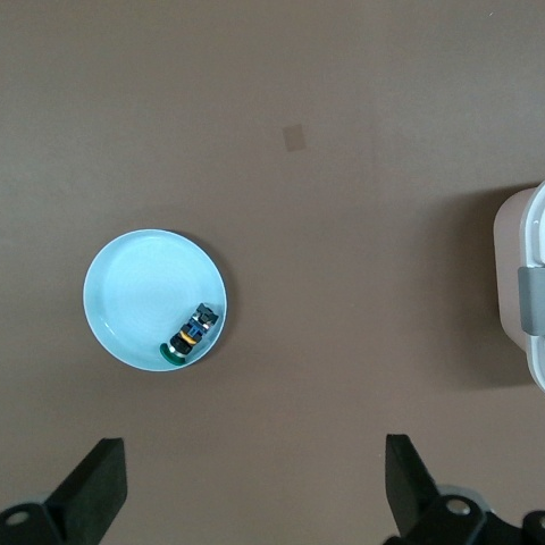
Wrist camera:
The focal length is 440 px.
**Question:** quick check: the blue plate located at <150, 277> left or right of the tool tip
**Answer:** left

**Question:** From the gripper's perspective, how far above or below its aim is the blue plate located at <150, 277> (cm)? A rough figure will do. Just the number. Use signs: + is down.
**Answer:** -3

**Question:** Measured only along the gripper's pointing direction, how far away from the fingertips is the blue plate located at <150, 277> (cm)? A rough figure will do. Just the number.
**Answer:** 41

